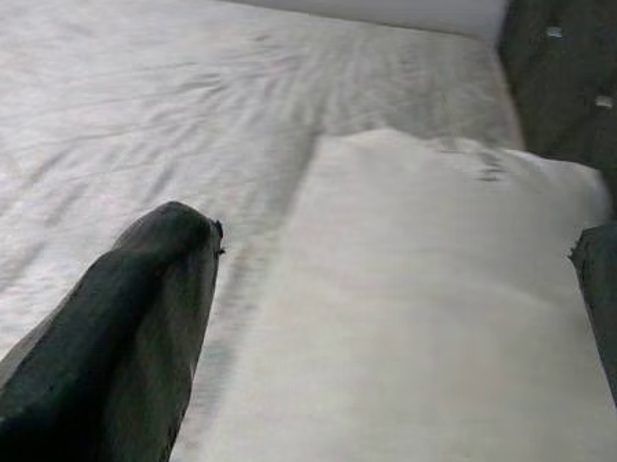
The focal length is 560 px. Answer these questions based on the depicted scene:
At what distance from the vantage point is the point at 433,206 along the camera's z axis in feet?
1.556

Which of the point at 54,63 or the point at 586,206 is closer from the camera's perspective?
the point at 586,206

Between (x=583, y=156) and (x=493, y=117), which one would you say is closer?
(x=583, y=156)

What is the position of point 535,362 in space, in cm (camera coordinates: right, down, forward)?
(13.8, 8.0, 33.4)

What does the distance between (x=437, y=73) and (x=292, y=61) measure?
0.919 feet

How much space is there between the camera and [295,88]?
3.208 feet

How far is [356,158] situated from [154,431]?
1.751 feet

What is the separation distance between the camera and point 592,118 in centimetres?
61.6

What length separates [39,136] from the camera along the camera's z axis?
80.3cm

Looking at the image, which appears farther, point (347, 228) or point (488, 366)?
point (347, 228)

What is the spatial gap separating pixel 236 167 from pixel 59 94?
33.6 cm

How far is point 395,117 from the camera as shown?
0.924 m

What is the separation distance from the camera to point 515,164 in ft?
1.766

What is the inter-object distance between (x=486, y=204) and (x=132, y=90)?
0.668 meters

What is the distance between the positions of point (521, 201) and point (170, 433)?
45.2 cm

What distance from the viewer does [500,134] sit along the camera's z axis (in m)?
0.903

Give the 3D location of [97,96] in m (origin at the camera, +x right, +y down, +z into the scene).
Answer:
(-0.331, -0.211, 0.905)

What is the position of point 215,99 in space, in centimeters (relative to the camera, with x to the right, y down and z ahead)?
(-15.1, -21.5, 92.7)

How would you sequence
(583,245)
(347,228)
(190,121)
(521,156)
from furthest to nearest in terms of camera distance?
1. (190,121)
2. (521,156)
3. (347,228)
4. (583,245)

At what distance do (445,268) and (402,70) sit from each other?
0.752m

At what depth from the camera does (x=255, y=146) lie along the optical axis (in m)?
0.829

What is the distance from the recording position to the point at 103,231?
2.165 feet

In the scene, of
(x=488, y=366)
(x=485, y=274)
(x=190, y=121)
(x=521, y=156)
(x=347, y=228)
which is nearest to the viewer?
(x=488, y=366)
